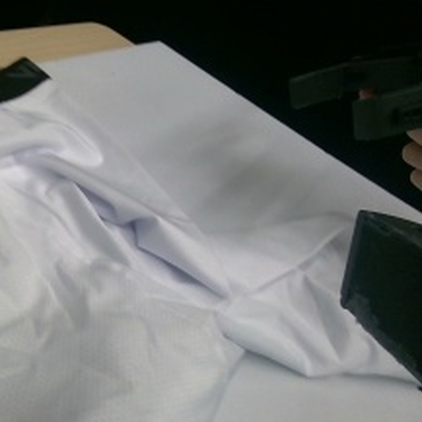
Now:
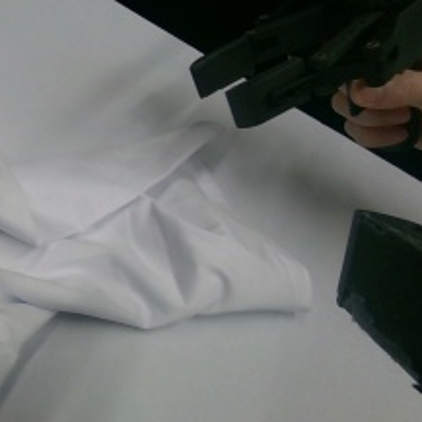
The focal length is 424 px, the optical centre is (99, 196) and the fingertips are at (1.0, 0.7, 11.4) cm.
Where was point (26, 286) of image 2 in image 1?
[231, 327]
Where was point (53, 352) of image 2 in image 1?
[244, 382]
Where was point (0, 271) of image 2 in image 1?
[218, 313]
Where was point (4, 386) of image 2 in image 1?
[218, 401]
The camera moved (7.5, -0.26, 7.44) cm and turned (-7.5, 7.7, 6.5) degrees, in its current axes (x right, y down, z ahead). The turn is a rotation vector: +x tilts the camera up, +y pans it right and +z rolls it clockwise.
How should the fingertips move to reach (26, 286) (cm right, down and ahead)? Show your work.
Same point in image 1: (231, 327)
Lens distortion: small
Corrected for the turn = (231, 327) rotated by (7.5, -7.7, -6.5) degrees = (178, 254)
Disparity in x = 178 − 26 = 152 px
Pixels from centre = 178 − 99 = 79 px
Depth = (focal length × move right − pixels from centre × move ahead) / disparity = (424 × 7.5 − 79 × 7.44) / 152 = (3180 − 587.76) / 152 = 2592.24 / 152 = 17.1 cm
Right of the camera = (x − centre x) × depth / focal length = (26 − 99) × 17.1 / 424 = -2.9 cm
Down from the camera = (y − centre y) × depth / focal length = (286 − 196) × 17.1 / 424 = 3.6 cm
From the fingertips = (right, down, depth) − fingertips = (-2.9, 3.6, 17.1) − (1.0, 0.7, 11.4) = (-3.9, 2.9, 5.7) cm
Is that point where the fingertips would close? no
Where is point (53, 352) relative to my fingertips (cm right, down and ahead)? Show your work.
Same point in image 1: (244, 382)
Lens distortion: small
Corrected for the turn = (244, 382) rotated by (7.5, -7.7, -6.5) degrees = (193, 301)
Disparity in x = 193 − 53 = 140 px
Pixels from centre = 193 − 99 = 94 px
Depth = (focal length × move right − pixels from centre × move ahead) / disparity = (424 × 7.5 − 94 × 7.44) / 140 = (3180 − 699.36) / 140 = 2480.64 / 140 = 17.7 cm
Right of the camera = (x − centre x) × depth / focal length = (53 − 99) × 17.7 / 424 = -1.9 cm
Down from the camera = (y − centre y) × depth / focal length = (352 − 196) × 17.7 / 424 = 6.5 cm
From the fingertips = (right, down, depth) − fingertips = (-1.9, 6.5, 17.7) − (1.0, 0.7, 11.4) = (-2.9, 5.8, 6.3) cm
Is that point where the fingertips would close? no
